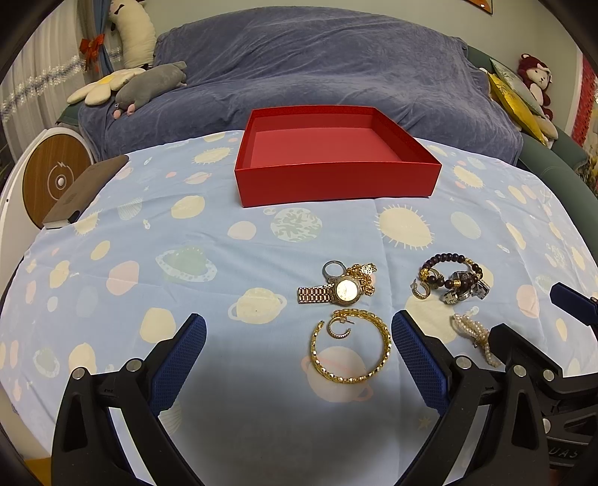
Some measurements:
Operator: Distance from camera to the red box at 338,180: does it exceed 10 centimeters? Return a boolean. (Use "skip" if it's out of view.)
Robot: true
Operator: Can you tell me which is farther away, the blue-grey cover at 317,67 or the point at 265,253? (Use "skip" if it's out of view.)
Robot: the blue-grey cover at 317,67
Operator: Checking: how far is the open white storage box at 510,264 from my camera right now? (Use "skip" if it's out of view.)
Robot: skip
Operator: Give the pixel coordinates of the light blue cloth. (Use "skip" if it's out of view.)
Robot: 149,261
